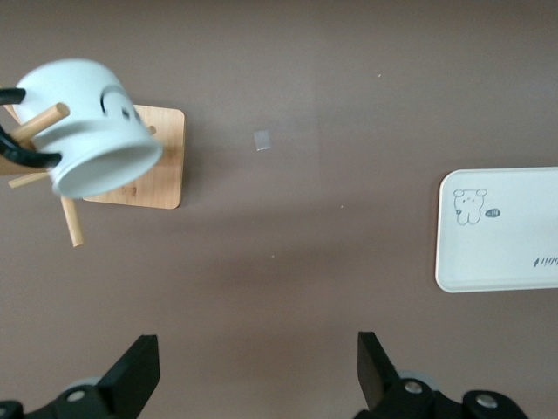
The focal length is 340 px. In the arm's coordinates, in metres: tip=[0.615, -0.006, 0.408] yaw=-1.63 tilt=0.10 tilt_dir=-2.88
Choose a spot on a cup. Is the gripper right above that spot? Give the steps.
Cup: at (101, 147)
Where the gripper would land: (267, 206)
Error right in the image ≈ -0.125 m
Error up in the image ≈ 0.096 m
Image right, in the arm's axes = (cos(yaw), sin(yaw)) = (cos(-1.63), sin(-1.63)) = (-0.059, -0.998)
Image up, in the arm's axes = (-sin(yaw), cos(yaw)) = (0.998, -0.059)
Move = error right * image right + error up * image up = -0.125 * (-0.059, -0.998) + 0.096 * (0.998, -0.059) = (0.103, 0.119) m
Goal = tip + move = (0.615, -0.006) + (0.103, 0.119) = (0.718, 0.113) m
Length of the move = sqrt(0.103^2 + 0.119^2) = 0.157 m
Lined up (within 0.02 m)? 0.157 >= 0.02, so no
